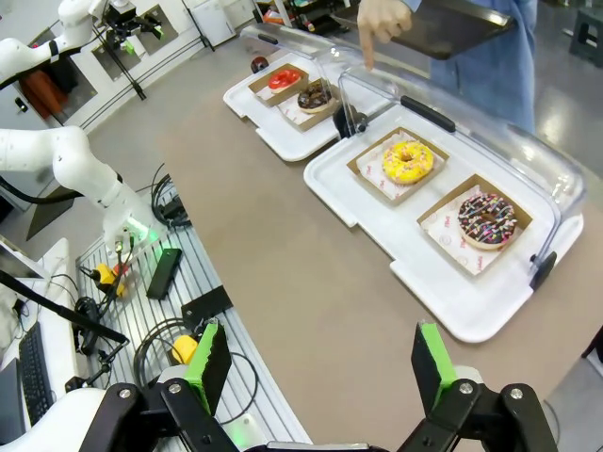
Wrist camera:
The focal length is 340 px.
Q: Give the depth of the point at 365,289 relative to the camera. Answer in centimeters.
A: 51.2 cm
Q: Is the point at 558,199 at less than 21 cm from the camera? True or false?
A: false
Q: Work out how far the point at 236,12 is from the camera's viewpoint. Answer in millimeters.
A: 3528 mm
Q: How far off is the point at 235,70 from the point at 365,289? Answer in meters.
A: 3.028 m
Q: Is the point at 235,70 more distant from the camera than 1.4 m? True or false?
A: true
